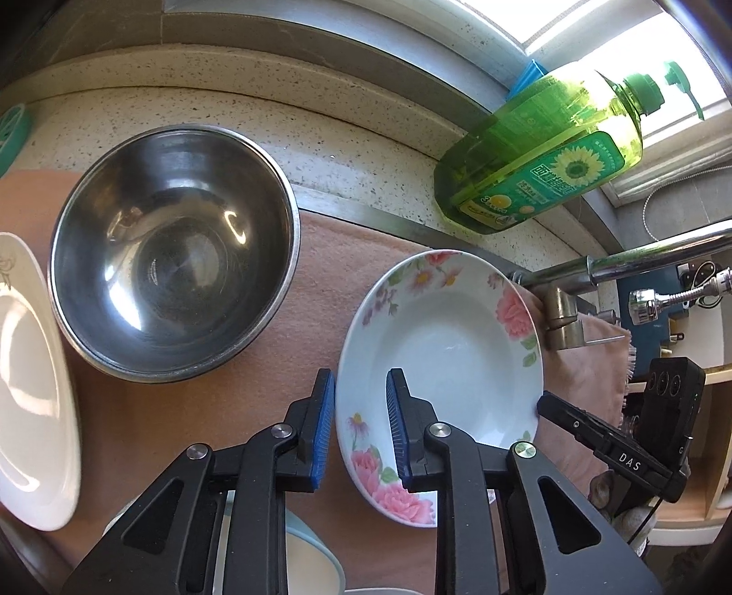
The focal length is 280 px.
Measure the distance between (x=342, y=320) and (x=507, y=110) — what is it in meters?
0.22

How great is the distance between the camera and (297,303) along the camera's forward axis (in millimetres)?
156

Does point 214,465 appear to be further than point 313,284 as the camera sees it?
No

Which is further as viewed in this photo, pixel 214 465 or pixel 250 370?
pixel 250 370

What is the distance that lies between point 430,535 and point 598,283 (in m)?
0.27

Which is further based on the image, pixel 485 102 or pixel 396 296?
pixel 485 102

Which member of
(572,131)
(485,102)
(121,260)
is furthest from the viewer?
(485,102)

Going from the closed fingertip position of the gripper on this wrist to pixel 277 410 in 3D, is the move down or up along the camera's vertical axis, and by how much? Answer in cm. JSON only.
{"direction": "down", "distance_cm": 2.3}

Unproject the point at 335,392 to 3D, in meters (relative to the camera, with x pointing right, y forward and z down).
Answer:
(-0.011, 0.116, 0.038)

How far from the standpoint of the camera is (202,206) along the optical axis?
0.12 metres

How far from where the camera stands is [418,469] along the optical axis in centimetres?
6.6

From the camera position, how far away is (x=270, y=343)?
5.69 inches

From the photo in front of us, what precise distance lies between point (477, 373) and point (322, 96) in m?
0.27

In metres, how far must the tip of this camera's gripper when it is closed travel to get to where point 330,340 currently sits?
0.04

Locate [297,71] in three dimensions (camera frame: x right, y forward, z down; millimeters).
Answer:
(-55, 176, -200)

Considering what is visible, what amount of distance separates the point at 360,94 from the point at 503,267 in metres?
0.23

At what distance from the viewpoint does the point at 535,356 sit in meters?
0.20

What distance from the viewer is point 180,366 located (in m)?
0.08

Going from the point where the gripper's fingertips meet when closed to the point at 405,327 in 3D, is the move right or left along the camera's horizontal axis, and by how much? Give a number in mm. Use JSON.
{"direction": "right", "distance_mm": 27}

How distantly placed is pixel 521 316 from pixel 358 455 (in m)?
0.16

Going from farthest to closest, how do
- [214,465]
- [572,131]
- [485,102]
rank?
[485,102] → [572,131] → [214,465]

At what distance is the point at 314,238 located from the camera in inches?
6.62

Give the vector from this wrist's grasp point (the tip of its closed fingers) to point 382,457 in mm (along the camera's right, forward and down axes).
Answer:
(12, 6, 49)

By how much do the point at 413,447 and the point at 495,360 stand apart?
15.8 cm

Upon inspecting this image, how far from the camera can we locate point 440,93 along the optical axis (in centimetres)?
19.9

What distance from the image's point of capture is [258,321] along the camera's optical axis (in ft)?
0.30

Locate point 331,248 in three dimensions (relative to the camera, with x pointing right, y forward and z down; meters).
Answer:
(-0.019, 0.171, -0.034)
